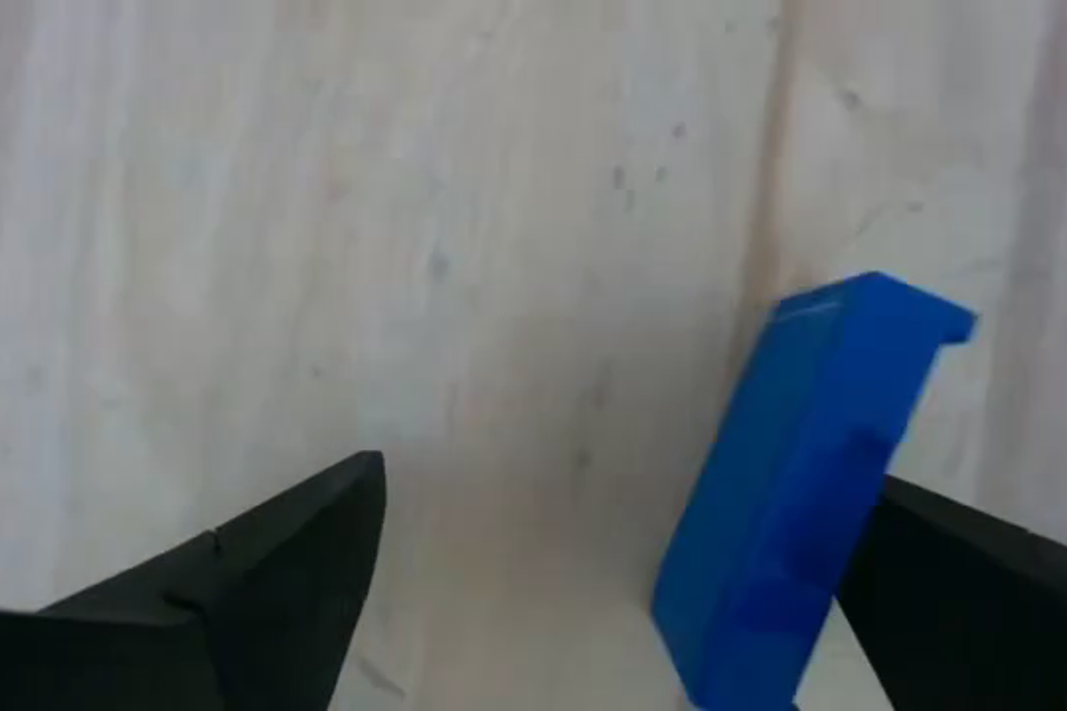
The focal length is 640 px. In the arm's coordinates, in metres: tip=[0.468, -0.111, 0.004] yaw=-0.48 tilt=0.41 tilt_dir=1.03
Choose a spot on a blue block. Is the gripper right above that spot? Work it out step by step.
Blue block: at (789, 486)
Spot straight below the gripper: (586, 469)
Gap right in the picture ≈ 0.025 m
Gap up in the picture ≈ 0.001 m
Picture right, in the arm's axes = (cos(yaw), sin(yaw)) = (cos(-0.48), sin(-0.48)) = (0.887, -0.462)
Picture up, in the arm's axes = (-sin(yaw), cos(yaw)) = (0.462, 0.887)
Move = gap right × picture right + gap up × picture up = 0.025 × (0.887, -0.462) + 0.001 × (0.462, 0.887) = (0.023, -0.011) m
Target = tip + move = (0.468, -0.111) + (0.023, -0.011) = (0.491, -0.122) m
Length of the move = √(0.023² + (-0.011)²) = 0.025 m
Lined up (within 0.02 m)? 0.025 ≥ 0.02, so no
